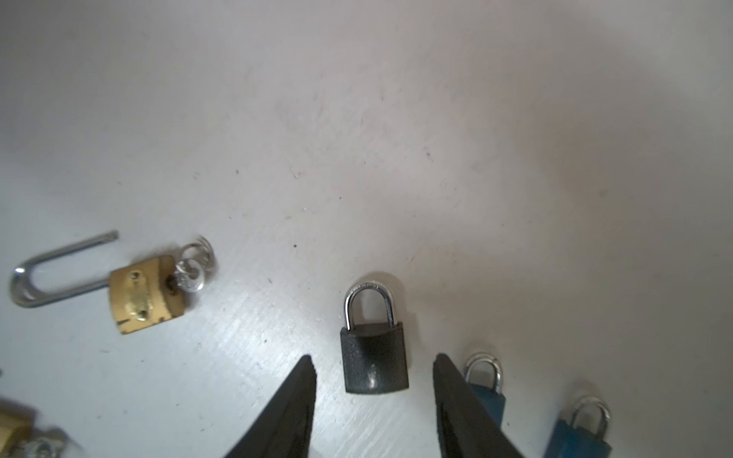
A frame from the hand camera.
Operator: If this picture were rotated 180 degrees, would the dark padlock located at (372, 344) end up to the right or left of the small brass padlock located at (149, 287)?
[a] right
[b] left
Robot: b
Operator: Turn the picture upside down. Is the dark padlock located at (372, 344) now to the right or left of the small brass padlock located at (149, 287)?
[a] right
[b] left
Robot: b
